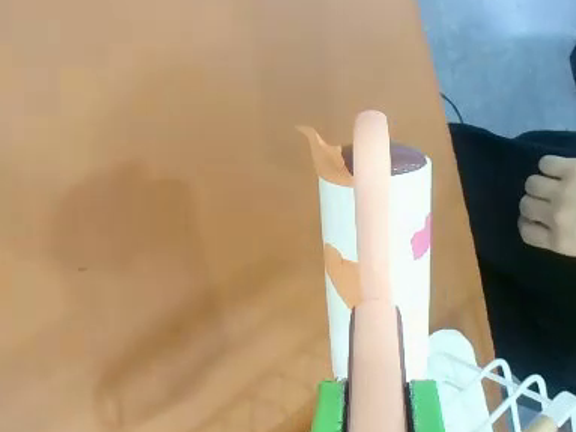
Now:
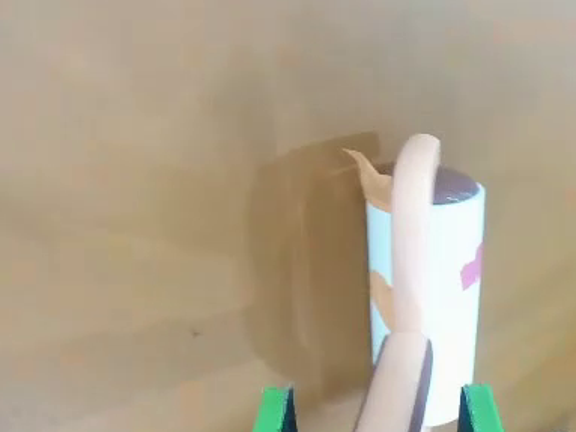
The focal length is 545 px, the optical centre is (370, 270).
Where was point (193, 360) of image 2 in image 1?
[82, 303]
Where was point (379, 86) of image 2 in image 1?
[178, 68]
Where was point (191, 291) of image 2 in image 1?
[69, 248]
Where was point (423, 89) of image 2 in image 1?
[215, 62]
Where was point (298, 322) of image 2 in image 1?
[157, 261]
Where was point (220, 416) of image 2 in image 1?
[115, 347]
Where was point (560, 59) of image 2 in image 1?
[339, 11]
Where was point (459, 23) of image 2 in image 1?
[235, 5]
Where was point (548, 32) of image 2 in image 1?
out of view
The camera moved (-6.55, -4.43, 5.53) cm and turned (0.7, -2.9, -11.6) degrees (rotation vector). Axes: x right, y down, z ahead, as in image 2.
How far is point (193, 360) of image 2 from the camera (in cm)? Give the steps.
Match in image 1: (82, 303)
Lens distortion: too large to triangulate
Depth by eye ≈ 20.6 cm
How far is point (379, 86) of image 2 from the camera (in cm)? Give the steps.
Match in image 1: (178, 68)
Lens distortion: too large to triangulate
Depth by eye ≈ 20.2 cm
